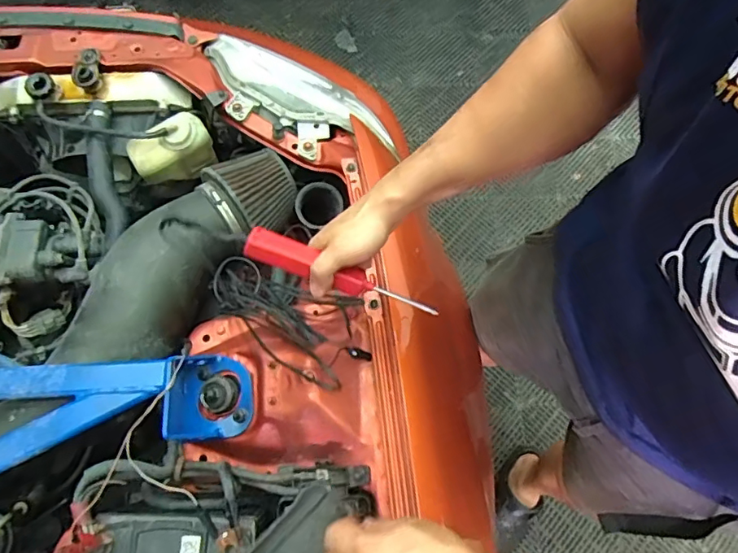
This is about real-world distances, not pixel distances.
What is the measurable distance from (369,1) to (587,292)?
1655mm

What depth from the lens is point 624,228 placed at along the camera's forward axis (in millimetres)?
387

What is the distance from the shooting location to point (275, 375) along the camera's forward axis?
2.202ft

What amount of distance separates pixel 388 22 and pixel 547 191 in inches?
49.50

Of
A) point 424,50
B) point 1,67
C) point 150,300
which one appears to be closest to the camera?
point 150,300

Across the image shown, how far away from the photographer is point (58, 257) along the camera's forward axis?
2.399 feet

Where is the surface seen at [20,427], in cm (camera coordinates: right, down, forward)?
(-43.8, 19.0, 63.4)

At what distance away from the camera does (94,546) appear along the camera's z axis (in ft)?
1.821

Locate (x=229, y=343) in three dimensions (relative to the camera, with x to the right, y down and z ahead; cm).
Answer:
(-20.0, 9.6, 73.3)

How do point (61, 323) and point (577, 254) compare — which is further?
point (61, 323)

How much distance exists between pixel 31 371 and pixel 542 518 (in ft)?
3.950

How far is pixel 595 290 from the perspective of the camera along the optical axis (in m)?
0.457

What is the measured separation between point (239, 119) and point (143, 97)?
0.218m

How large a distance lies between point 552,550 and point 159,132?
50.56 inches

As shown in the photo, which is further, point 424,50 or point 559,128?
point 424,50

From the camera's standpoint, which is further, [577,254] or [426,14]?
[426,14]

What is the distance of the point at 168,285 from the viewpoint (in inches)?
29.36

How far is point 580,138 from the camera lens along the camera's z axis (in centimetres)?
49.9

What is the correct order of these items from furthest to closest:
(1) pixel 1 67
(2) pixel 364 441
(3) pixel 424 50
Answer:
(3) pixel 424 50, (1) pixel 1 67, (2) pixel 364 441

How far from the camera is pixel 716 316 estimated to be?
0.272 metres

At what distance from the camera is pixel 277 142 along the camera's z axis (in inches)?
33.97

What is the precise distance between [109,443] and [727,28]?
0.986 meters

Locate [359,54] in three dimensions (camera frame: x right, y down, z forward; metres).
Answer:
(-0.034, -0.742, 1.737)
